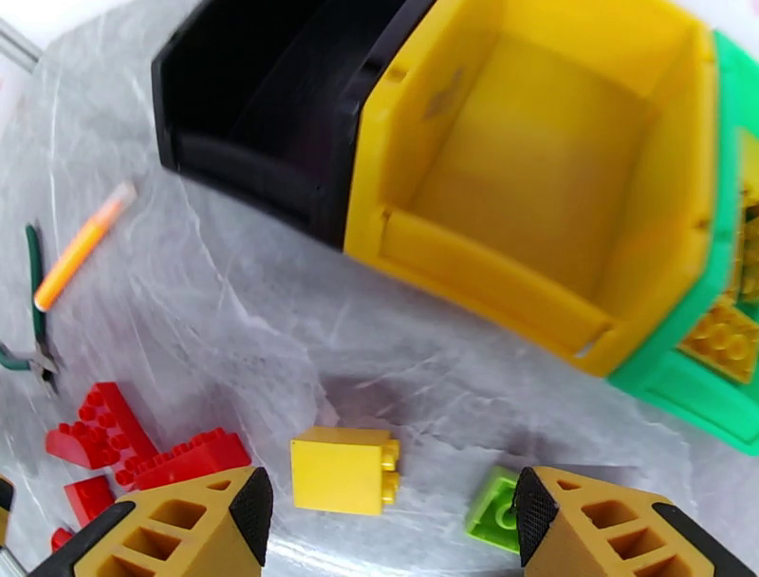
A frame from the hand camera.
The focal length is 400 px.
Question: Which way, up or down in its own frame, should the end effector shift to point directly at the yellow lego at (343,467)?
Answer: You'd move down.

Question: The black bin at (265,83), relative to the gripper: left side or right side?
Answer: Left, I think.

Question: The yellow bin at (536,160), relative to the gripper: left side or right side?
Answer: Right, I think.

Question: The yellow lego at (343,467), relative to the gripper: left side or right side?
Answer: Left, I think.

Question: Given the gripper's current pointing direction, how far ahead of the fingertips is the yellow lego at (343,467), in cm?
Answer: Still 4.4 centimetres.

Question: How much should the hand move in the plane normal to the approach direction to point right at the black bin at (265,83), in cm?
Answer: Move the gripper 8.0 centimetres to the left and 10.1 centimetres up.

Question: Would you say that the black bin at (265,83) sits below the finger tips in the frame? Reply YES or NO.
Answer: NO.

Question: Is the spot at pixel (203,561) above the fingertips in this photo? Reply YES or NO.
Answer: NO.

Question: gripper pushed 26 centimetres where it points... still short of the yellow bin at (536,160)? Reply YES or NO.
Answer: NO

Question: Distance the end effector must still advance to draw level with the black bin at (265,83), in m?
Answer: The black bin at (265,83): 0.191 metres.

